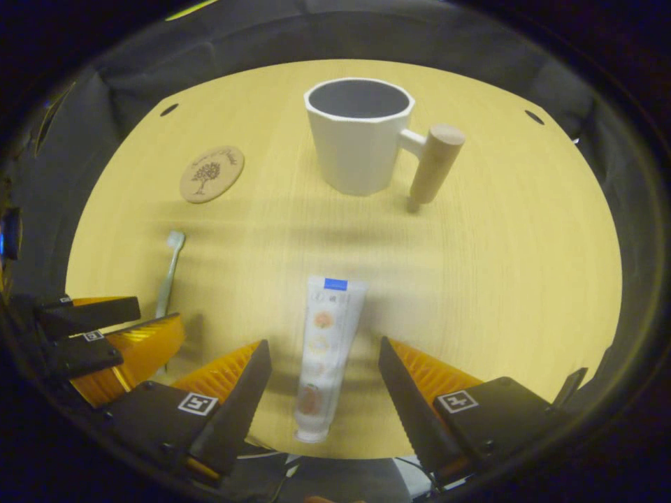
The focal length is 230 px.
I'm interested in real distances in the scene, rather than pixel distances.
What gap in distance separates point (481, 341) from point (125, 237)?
427 millimetres

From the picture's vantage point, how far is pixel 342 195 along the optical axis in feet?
0.680

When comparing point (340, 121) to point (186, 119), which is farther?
point (186, 119)

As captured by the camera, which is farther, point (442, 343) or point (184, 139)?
point (184, 139)

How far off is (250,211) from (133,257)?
174 millimetres

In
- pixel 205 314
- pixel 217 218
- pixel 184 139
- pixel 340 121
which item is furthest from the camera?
pixel 184 139

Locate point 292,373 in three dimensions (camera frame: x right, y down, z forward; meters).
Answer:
(-0.034, 0.112, 0.161)

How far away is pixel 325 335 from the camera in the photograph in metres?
0.155

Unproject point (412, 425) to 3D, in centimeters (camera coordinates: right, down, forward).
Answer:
(3.6, 8.5, 6.9)

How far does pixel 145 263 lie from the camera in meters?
0.199

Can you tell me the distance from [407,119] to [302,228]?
0.433 feet

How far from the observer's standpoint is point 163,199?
224mm

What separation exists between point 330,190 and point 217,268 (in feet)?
0.443

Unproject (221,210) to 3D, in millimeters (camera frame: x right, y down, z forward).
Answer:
(-115, -50, 213)

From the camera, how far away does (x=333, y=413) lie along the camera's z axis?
13.9 cm

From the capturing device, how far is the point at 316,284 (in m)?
0.176

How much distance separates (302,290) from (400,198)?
12.6cm

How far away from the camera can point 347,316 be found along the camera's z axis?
163 mm

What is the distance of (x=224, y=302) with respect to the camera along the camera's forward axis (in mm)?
183

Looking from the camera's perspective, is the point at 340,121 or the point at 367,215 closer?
the point at 340,121

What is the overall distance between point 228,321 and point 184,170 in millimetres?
226

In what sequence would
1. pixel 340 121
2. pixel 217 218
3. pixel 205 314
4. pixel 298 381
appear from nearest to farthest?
pixel 340 121, pixel 298 381, pixel 205 314, pixel 217 218

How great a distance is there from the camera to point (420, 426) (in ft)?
0.201
